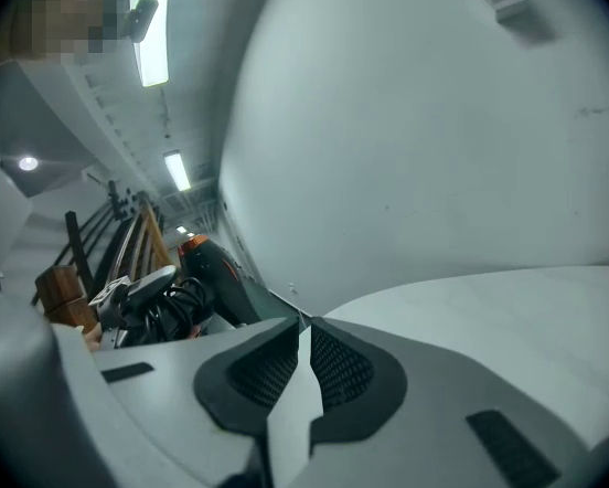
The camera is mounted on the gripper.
### Checking: how far is the dryer near (211, 276) from my camera right now, in cm? Number only.
22.7

### I want to know how far the dryer near (211, 276) is from the spot at pixel (369, 169). Report lengths in cm. Number only.
53.7

### Find which of the spot at pixel (375, 246) and the spot at pixel (188, 200) lies farther from the camera.
spot at pixel (188, 200)

### In this picture, how far from the camera is the spot at pixel (369, 169), in cm? Number only.
50.4

